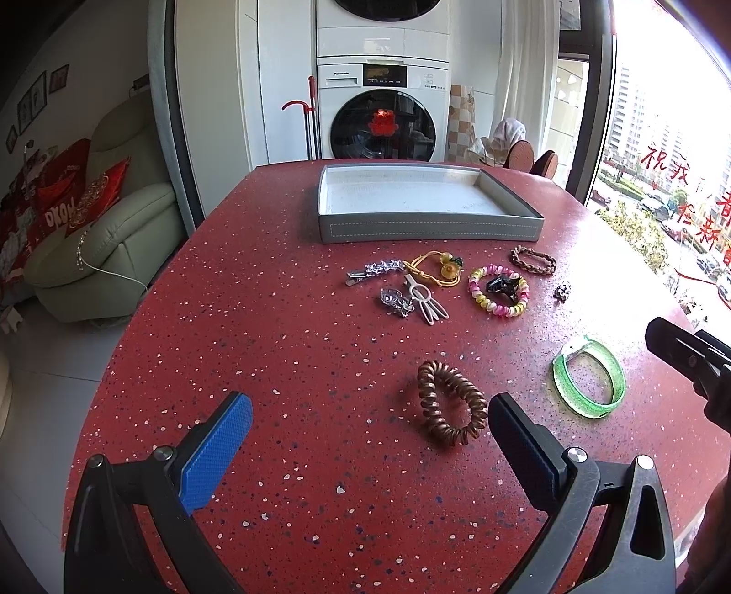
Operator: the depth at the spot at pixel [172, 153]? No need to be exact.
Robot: 80 centimeters
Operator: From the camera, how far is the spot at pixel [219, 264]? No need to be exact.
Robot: 29 centimeters
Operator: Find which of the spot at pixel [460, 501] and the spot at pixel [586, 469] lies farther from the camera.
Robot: the spot at pixel [460, 501]
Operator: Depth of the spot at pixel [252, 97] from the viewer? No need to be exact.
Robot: 83 centimeters
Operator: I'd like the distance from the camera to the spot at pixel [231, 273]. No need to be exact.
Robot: 28 centimeters
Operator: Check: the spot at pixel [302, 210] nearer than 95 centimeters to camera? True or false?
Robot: true
